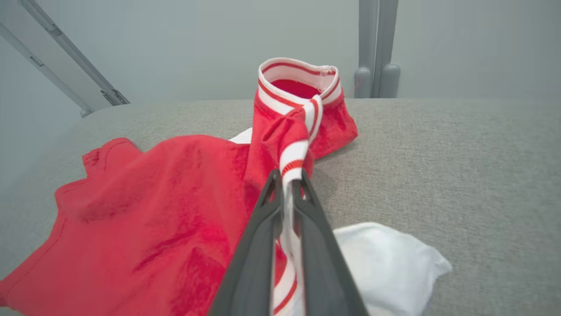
### Which object lies further away from the lens, the spot at pixel 150,86 or the spot at pixel 459,61?
A. the spot at pixel 459,61
B. the spot at pixel 150,86
B.

### how much further is the spot at pixel 400,51 than the spot at pixel 116,211 from the cam
A. 25.1 cm
B. 41.7 cm
C. 69.4 cm
A.

### In this picture, how far from the camera is the spot at pixel 403,95?
A. 22.9 cm
B. 53.5 cm
C. 81.9 cm
D. 35.0 cm
B.

### Is distance camera to the spot at pixel 480,39 smaller than 70 cm?
A. No
B. Yes
B.

### How far away does the spot at pixel 415,27 sit from the point where this was shot?
A. 41.5 cm
B. 19.2 cm
A.

### What's the 3D distance the spot at pixel 459,61 to the spot at pixel 403,95?
A. 18.7 cm
B. 12.8 cm
B.

